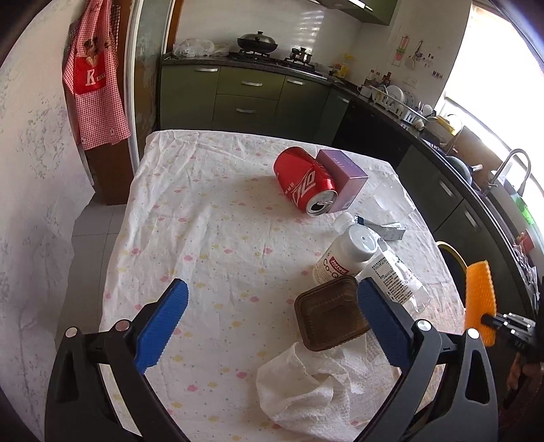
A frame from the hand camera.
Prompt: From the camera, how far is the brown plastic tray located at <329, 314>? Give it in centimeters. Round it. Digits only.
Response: 19

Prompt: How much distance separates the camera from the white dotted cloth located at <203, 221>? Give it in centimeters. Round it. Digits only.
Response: 27

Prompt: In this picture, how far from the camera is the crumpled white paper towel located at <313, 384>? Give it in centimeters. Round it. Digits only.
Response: 15

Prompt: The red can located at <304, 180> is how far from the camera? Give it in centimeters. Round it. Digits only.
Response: 30

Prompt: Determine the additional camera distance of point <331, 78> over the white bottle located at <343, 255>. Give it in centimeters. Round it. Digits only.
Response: 124

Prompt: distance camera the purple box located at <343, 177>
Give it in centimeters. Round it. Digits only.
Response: 29

